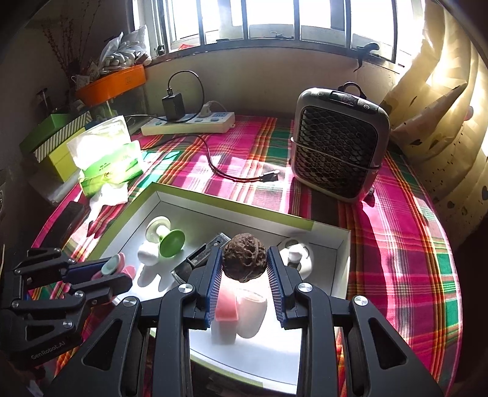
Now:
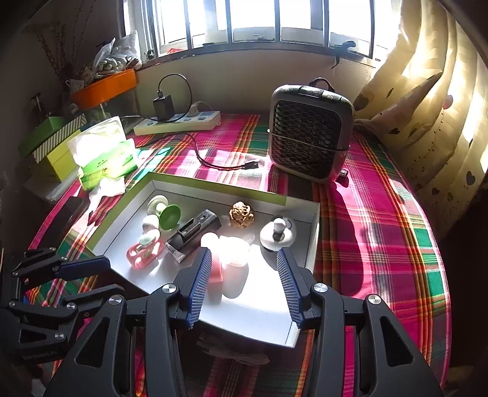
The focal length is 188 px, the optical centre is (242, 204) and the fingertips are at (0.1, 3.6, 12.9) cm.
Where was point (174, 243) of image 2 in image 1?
[183, 274]
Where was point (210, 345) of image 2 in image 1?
[221, 388]
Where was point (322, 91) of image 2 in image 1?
[357, 99]
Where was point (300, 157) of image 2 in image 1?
[327, 172]
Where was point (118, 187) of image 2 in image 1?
[121, 195]
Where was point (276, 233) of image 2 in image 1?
[292, 263]
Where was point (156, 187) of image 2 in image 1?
[161, 198]
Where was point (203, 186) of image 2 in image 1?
[215, 203]
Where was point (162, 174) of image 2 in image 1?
[167, 185]
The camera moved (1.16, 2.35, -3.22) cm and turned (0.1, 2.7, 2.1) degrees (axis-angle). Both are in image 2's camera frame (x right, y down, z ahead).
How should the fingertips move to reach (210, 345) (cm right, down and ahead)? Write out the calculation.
Same point in image 1: (221, 388)
Lens distortion: too large to triangulate
Depth by eye: about 12.7 cm
Right of the camera: about -2.8 cm
Down from the camera: about 12.1 cm
Offset = (right, down, depth) - fingertips = (-2.8, 12.1, 12.7) - (0.1, 3.6, 12.9) = (-2.9, 8.5, -0.2) cm
Between the fingers? no
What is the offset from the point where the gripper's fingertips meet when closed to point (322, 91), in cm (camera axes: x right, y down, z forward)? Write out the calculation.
Same point in image 1: (357, 99)
Lens distortion: too large to triangulate
Depth by eye: about 18.6 cm
Right of the camera: about 9.8 cm
Down from the camera: about -13.9 cm
Offset = (right, down, depth) - fingertips = (9.8, -13.9, 18.6) - (0.1, 3.6, 12.9) = (9.7, -17.5, 5.7) cm
Between the fingers? no
